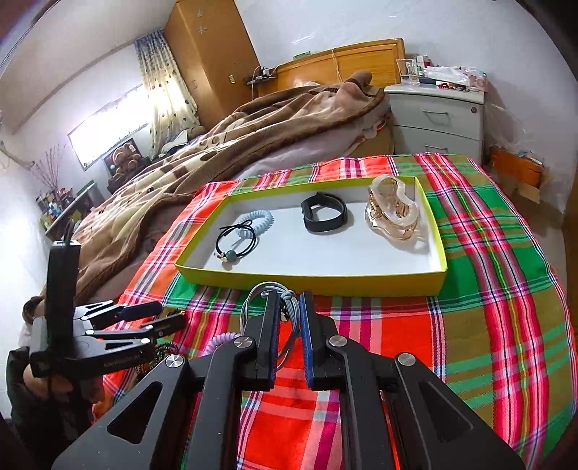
In this picture, how far from the camera is the spotted curtain at pixel (163, 83)?
1738 millimetres
Please compare the yellow tray at pixel (361, 282) and the wooden headboard at pixel (347, 58) and say which is nearer to the camera.
the yellow tray
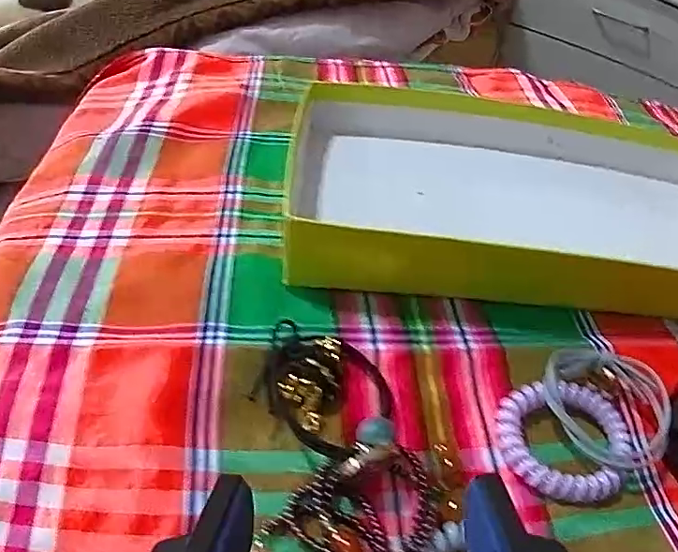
In this picture, how far from the camera is the empty yellow-green box at pixel (541, 262)?
230 millimetres
Please compare the white nightstand at pixel (627, 23) and pixel (259, 274) and say which is nearer to the camera.
pixel (259, 274)
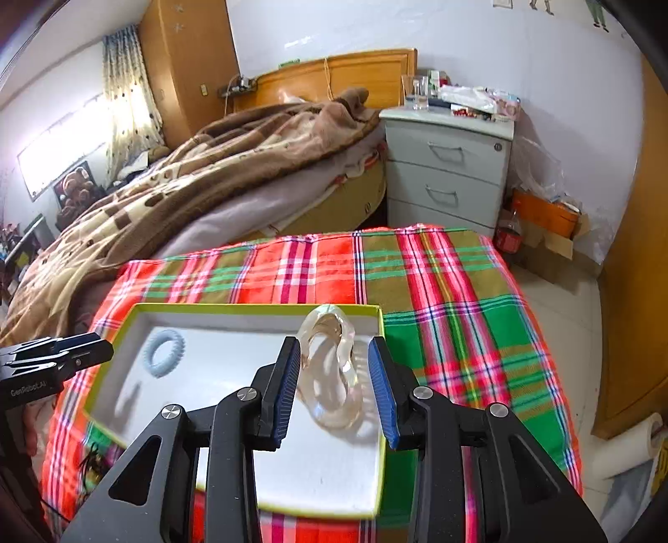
In this picture, how far from the camera is the grey nightstand at pixel (446, 167)?
645 millimetres
Please compare pixel (299, 244) and pixel (133, 157) and say which is nearer to the camera.
pixel (299, 244)
